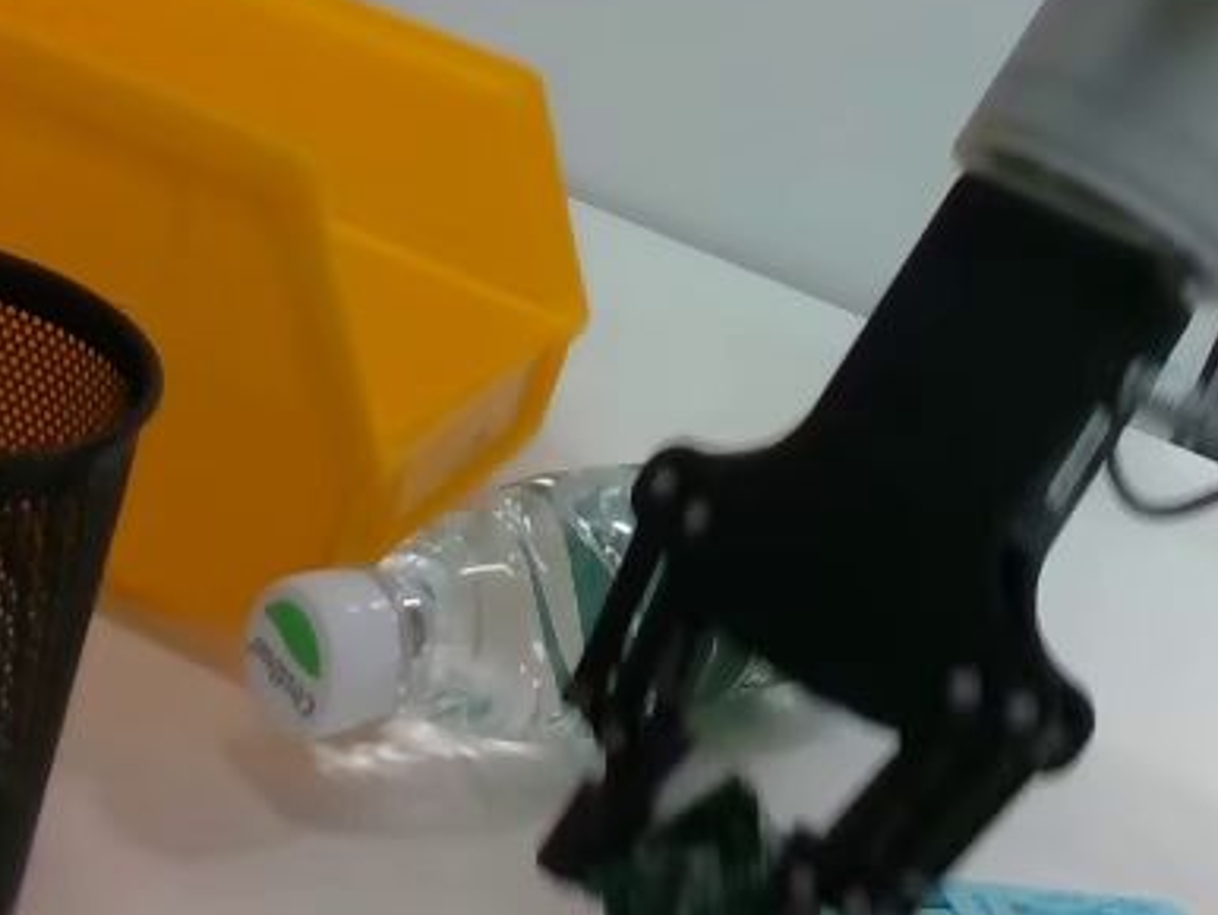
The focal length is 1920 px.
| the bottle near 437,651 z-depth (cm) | 39.7 |
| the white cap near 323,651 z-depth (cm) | 37.6 |
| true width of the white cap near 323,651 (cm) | 3.1 |
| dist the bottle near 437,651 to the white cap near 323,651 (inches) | 1.2 |
